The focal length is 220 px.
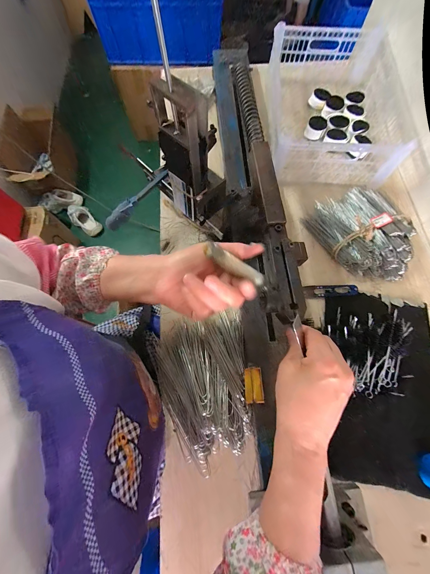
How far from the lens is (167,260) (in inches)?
10.09

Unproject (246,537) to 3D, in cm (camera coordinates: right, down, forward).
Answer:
(2.7, 21.9, 19.2)

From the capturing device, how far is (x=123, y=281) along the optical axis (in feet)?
0.888

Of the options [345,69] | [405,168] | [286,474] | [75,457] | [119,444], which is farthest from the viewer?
[345,69]

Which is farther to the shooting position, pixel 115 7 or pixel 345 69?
pixel 115 7

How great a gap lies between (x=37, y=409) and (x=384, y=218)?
23.09 inches

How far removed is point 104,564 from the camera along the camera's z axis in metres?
0.152

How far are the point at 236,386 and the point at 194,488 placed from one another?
182 millimetres

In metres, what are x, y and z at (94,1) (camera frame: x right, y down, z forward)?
(-0.490, -1.157, 0.890)

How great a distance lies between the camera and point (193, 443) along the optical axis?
0.349 meters

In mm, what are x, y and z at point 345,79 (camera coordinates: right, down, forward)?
(359, -571, 604)

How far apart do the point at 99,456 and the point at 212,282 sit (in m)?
0.178

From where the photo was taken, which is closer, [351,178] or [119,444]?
[119,444]

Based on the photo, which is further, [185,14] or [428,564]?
[185,14]

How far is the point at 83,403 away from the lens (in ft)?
0.587

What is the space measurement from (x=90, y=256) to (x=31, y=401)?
0.188 m

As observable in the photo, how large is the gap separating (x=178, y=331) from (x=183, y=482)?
9.78 inches

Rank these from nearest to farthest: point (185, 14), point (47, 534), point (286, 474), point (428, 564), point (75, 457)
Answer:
point (47, 534), point (75, 457), point (286, 474), point (428, 564), point (185, 14)

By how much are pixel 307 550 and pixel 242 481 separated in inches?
8.23

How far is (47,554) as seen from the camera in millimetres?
126

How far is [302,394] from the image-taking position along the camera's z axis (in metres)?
0.207

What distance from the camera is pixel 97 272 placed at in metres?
0.284

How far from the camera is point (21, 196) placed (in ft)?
3.782
